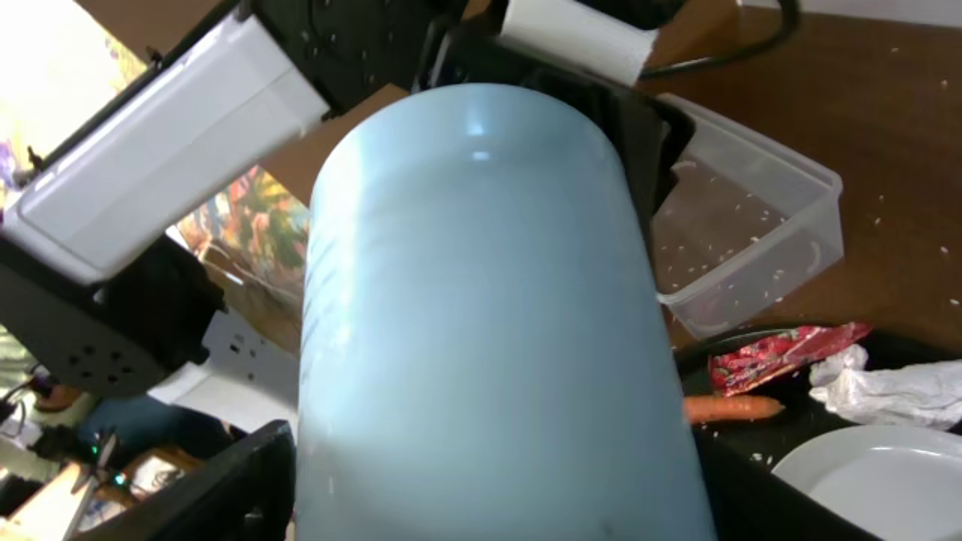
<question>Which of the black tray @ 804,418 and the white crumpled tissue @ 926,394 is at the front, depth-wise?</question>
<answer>white crumpled tissue</answer>
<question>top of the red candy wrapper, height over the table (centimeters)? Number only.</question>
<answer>3.9</answer>
